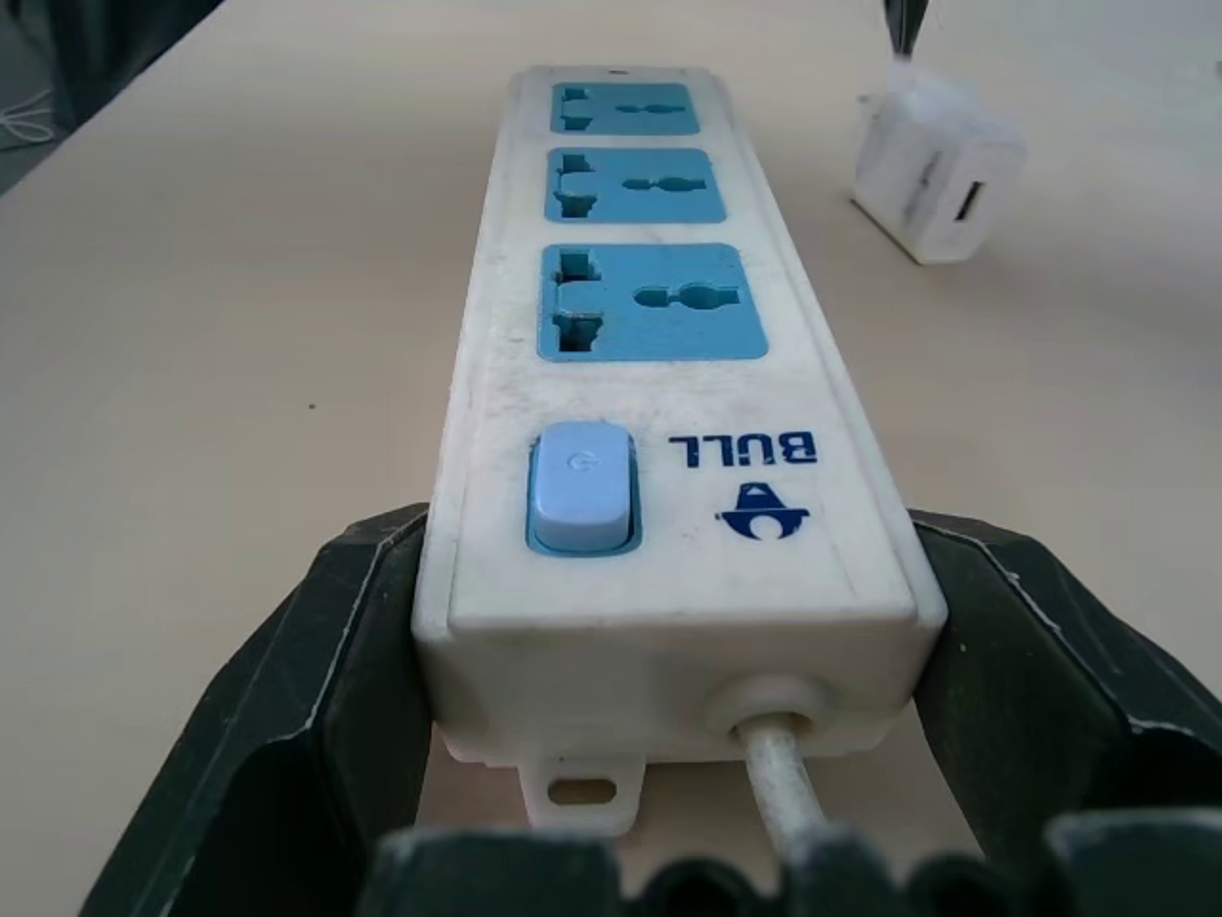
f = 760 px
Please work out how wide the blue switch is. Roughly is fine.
0.01 meters
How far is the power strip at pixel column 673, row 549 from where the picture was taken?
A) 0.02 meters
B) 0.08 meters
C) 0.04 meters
B
